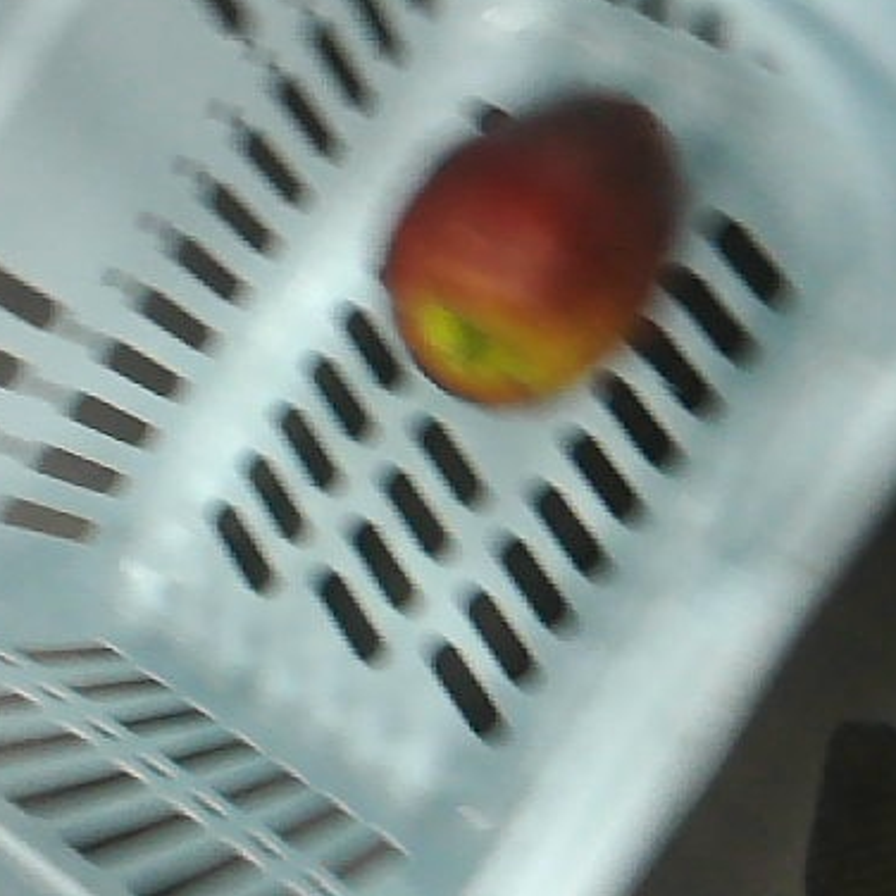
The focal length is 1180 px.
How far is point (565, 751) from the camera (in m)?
0.21
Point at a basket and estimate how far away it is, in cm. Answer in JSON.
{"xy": [330, 675], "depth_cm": 34.1}
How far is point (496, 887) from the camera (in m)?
0.20
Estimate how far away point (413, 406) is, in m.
0.34
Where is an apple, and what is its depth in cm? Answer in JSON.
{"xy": [532, 244], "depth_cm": 29.6}
